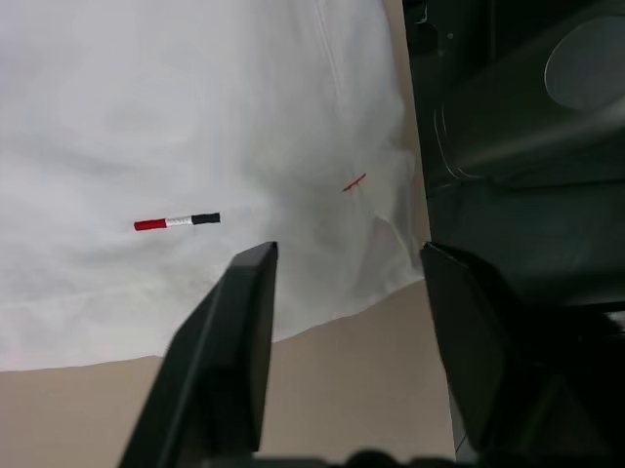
Q: How far is the spot at pixel (34, 310) from me, looking through this camera (cm)?
A: approximately 15.6 cm
Q: How far is the spot at pixel (242, 325) from me, looking through this camera (cm)?
A: approximately 6.7 cm
Q: How far is the spot at pixel (475, 153) from me, looking through this camera (cm)?
A: approximately 33.0 cm
Q: How far is the spot at pixel (346, 158) from me, looking through this camera (cm)?
A: approximately 14.1 cm
Q: How far is the spot at pixel (448, 370) from me, looking through this camera (cm)?
A: approximately 8.6 cm
Q: How far is the spot at pixel (208, 261) from me, looking through this camera (cm)?
A: approximately 14.9 cm
Q: Find the distance between the spot at pixel (207, 66) and the camera. In cm, please.
A: approximately 13.7 cm
